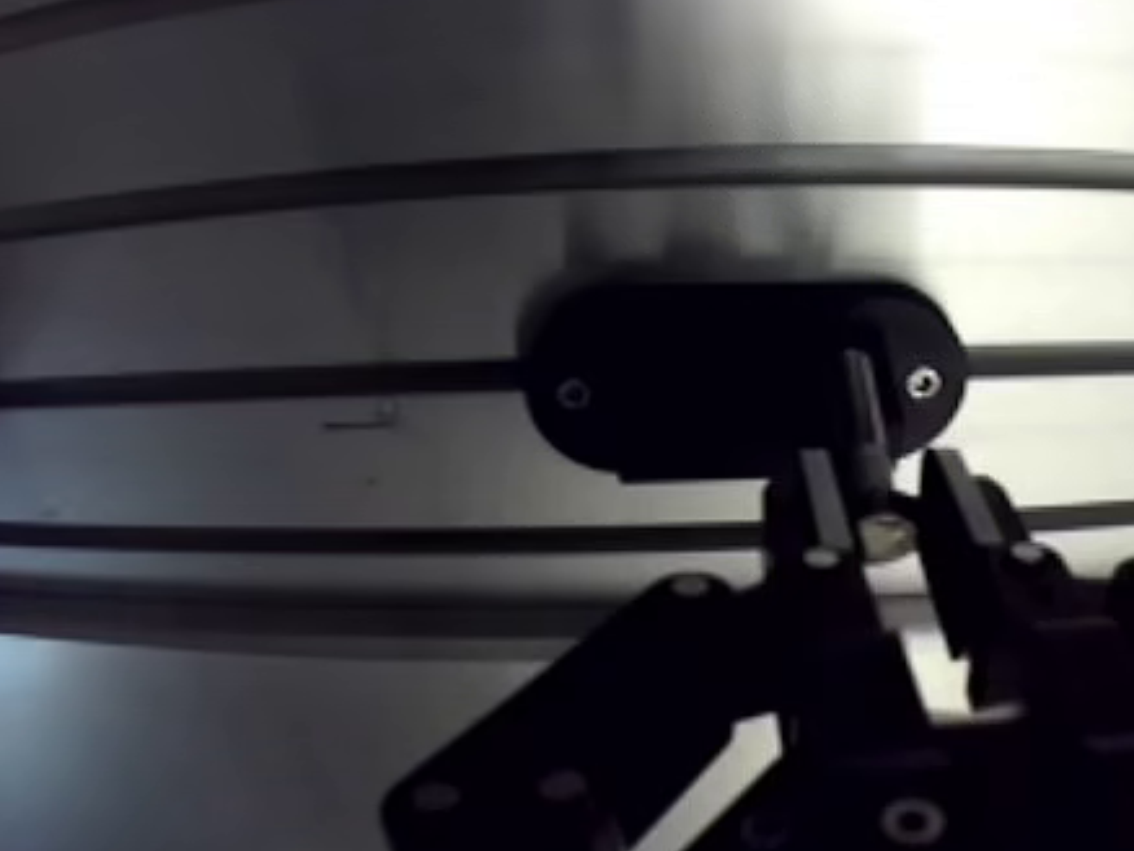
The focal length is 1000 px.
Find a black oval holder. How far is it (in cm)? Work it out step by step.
Position in the image: (700, 376)
Opposite edges: (519, 380), (967, 380)
Size in the image = 967 − 519 = 448 px
True size ≈ 10.4 cm
Depth = focal length × true size / size in the image = 1000 × 10.4 / 448 = 23.2 cm
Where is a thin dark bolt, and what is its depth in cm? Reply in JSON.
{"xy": [860, 409], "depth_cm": 18.9}
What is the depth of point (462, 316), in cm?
23.0
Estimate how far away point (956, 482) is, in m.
0.161
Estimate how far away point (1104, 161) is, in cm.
22.2
